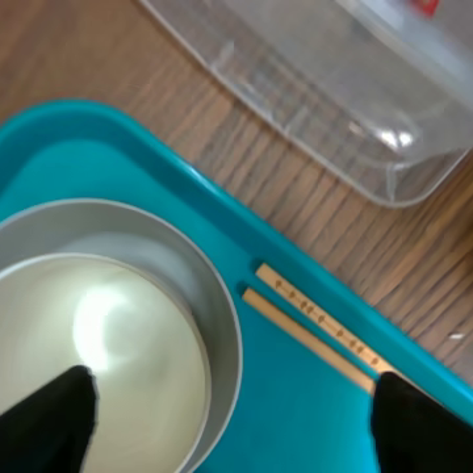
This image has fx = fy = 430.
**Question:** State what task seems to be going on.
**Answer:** Handling tableware on a tray

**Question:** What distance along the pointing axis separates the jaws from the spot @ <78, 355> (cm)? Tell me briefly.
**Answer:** 8.9 cm or so.

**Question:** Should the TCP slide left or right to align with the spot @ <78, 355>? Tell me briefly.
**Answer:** Left!

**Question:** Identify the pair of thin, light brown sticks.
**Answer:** They are a pair of chopsticks.

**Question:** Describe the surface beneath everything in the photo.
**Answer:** It is a brown surface with a visible wood grain.

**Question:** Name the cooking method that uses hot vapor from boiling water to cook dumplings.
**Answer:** Steaming

